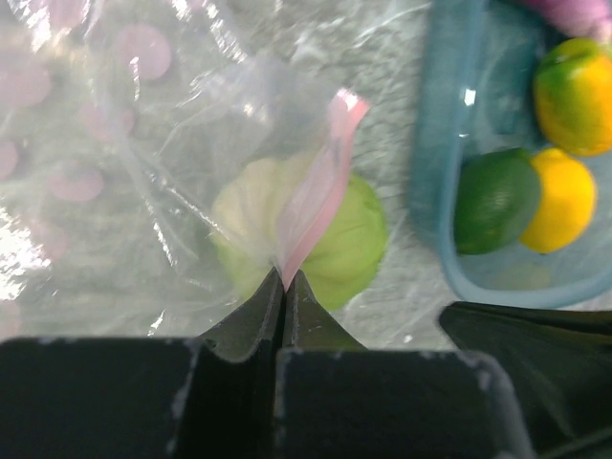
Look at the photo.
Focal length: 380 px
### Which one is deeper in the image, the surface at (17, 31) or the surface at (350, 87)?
surface at (350, 87)

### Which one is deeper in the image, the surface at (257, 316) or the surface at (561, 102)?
surface at (561, 102)

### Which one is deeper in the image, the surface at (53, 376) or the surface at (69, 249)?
surface at (69, 249)

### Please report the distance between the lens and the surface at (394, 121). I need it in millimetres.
283

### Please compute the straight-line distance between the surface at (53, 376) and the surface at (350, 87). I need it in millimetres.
261

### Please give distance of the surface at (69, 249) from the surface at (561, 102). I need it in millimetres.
362

